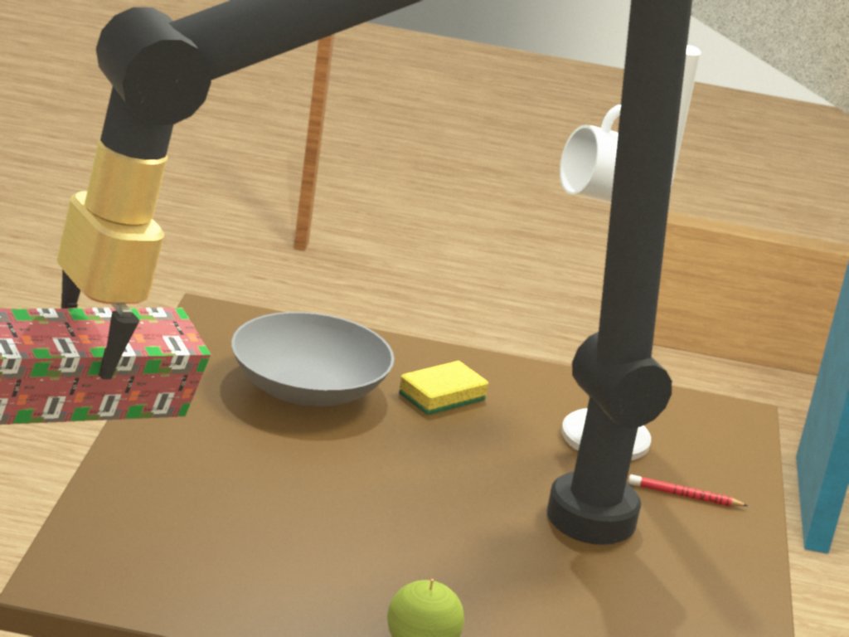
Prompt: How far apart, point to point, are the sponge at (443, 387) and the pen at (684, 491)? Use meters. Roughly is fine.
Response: 0.3 meters.

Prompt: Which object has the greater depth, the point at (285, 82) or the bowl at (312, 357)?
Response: The point at (285, 82).

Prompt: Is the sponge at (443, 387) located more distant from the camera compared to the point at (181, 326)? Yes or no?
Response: Yes.

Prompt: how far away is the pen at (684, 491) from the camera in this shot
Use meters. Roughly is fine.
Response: 2.0 meters.

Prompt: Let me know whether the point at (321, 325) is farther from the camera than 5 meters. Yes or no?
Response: No.

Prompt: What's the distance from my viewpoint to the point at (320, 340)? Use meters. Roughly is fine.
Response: 2.1 meters.

